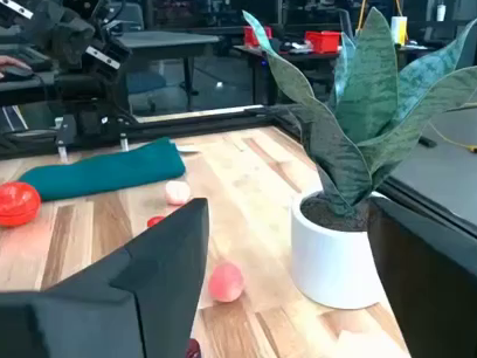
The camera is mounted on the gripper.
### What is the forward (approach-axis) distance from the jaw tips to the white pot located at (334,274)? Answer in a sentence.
To be level with the white pot located at (334,274), the gripper must still advance 0.159 m.

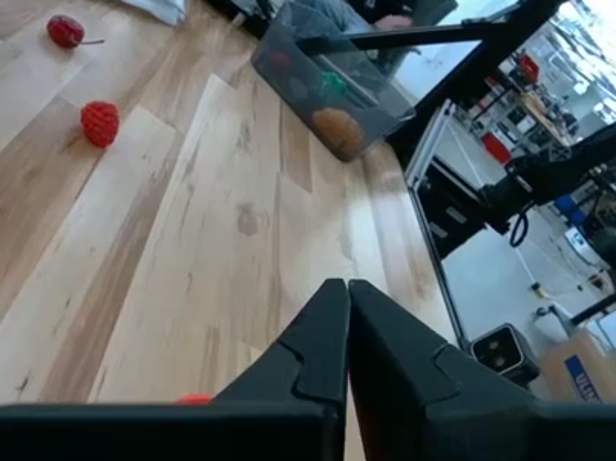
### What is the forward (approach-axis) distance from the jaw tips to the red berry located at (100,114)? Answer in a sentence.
To be level with the red berry located at (100,114), the gripper must still advance 0.215 m.

